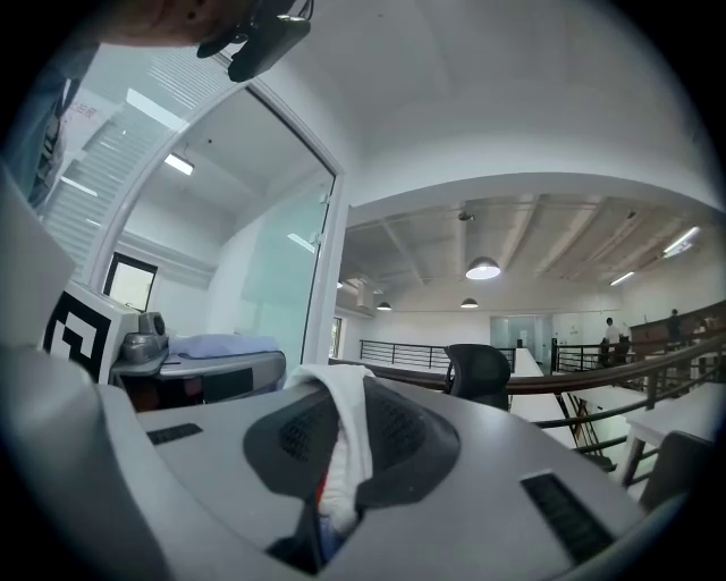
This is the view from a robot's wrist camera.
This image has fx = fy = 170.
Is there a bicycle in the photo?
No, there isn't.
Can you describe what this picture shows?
A fisheye view of a bright indoor space with cloth on a grey surface in front, a glass-walled room on the left, and railings, hanging lamps and a few people in the background.
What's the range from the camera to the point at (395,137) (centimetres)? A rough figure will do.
143 cm.
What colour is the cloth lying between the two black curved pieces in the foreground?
The cloth is white.
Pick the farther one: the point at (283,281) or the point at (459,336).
The point at (459,336).
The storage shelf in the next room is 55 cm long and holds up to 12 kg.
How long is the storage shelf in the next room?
55 cm
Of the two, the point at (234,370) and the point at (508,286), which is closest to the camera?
The point at (234,370).
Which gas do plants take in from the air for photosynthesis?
Carbon dioxide
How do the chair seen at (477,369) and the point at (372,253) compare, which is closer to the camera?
The chair seen at (477,369).
